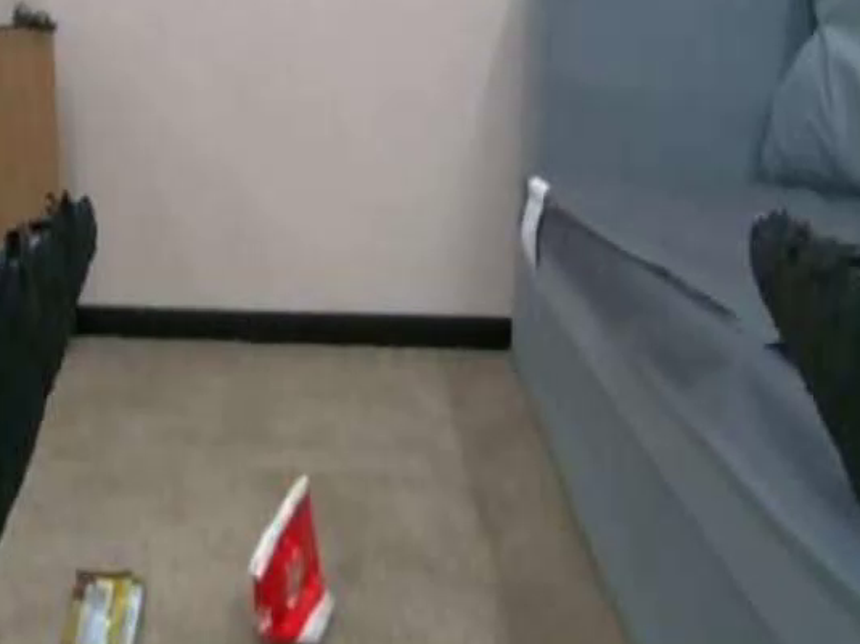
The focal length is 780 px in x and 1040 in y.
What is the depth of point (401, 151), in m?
1.443
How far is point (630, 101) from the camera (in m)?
1.252
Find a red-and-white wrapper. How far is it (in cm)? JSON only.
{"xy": [290, 570], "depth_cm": 80.9}
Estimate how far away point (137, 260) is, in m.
1.463
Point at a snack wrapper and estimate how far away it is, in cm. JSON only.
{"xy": [108, 628], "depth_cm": 77.4}
